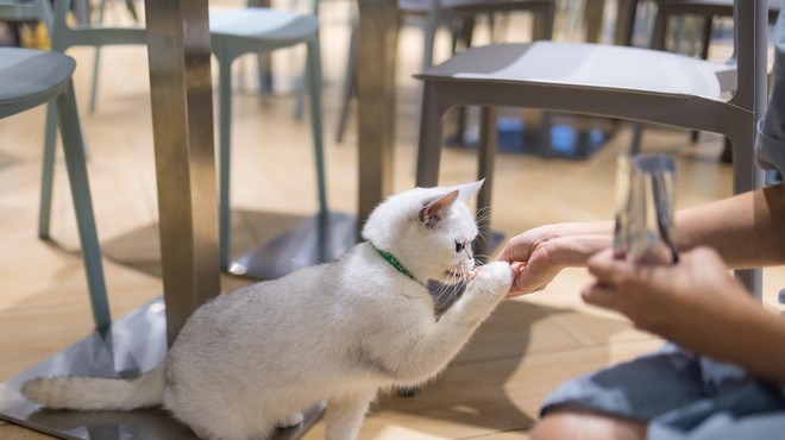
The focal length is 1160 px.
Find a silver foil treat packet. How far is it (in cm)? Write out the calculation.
Location: (645, 209)
Opposite edges: (644, 155), (646, 263)
Size in the image = sqrt((646 - 644)^2 + (263 - 155)^2) = 108 px
Actual size: about 9.8 cm
Depth = focal length * actual size / size in the image = 1160 * 9.8 / 108 = 105.3 cm
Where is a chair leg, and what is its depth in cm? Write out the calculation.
Location: (82, 205)
Opposite edges: (68, 83), (104, 328)
Size in the image = sqrt((104 - 68)^2 + (328 - 83)^2) = 248 px
Actual size: about 37.9 cm
Depth = focal length * actual size / size in the image = 1160 * 37.9 / 248 = 177.3 cm
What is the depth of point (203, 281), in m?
1.670
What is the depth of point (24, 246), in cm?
217.9
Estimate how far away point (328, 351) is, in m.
1.454
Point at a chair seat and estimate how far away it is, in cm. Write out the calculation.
Location: (589, 68)
Opposite edges: (418, 75), (734, 75)
Size in the image = 734 - 418 = 316 px
Actual size: about 44.7 cm
Depth = focal length * actual size / size in the image = 1160 * 44.7 / 316 = 164.1 cm
